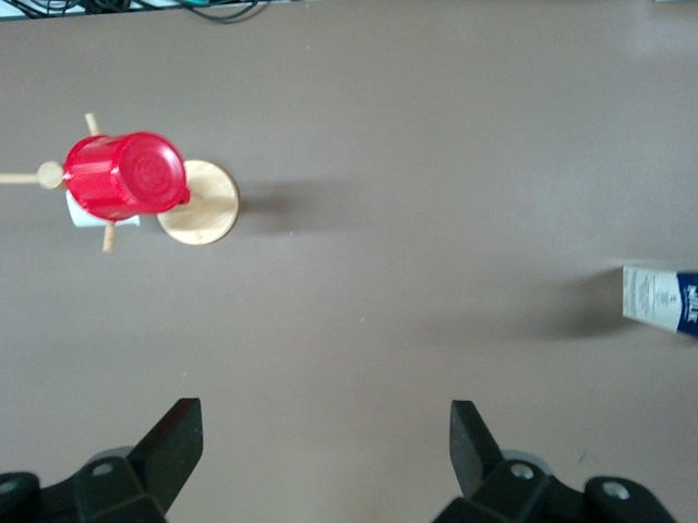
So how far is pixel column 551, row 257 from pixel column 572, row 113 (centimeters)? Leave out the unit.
20.4
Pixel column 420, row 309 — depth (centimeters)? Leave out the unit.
62.2
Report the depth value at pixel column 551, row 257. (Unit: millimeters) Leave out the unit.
605
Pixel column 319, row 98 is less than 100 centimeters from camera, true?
yes
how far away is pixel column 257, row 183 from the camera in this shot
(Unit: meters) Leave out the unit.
0.623
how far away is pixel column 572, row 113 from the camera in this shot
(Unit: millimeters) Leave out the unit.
590
